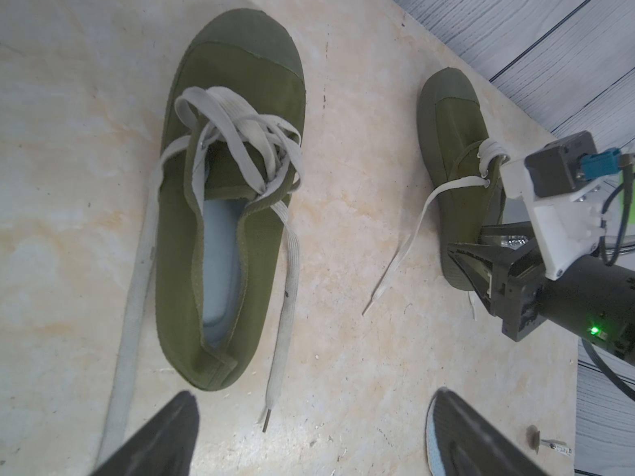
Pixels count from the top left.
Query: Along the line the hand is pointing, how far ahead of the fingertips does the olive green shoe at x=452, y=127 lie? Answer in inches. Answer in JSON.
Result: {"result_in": 11.1}
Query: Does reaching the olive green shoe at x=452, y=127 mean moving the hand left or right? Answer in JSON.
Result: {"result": "right"}
